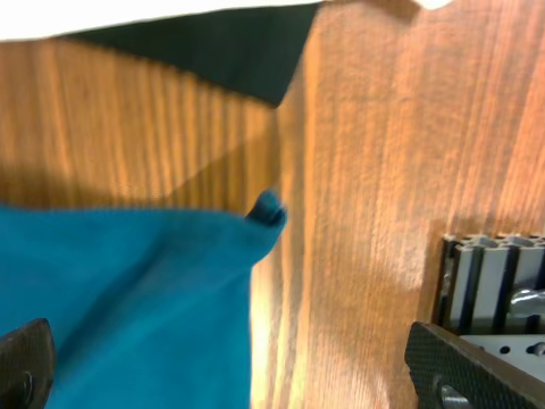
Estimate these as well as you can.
What's the length of the vector from the point at column 265, row 309 to the point at column 100, row 68, in inches? -> About 6.9 in, straight-line.
How far is the point at column 426, row 360 from where the picture was taken, in inches? -> Maybe 3.6 in.
Say which is nearer to the lens: the point at column 265, row 309 or the point at column 344, row 120. -> The point at column 344, row 120 is the nearer one.
Roughly how far is the point at column 304, row 75 from the point at column 426, row 360 in the actual scene, in inches? -> approx 6.0 in
Work out how far the point at column 100, row 68 is from the camera's viewpoint. I need it in inches. -> 7.5 in, roughly.
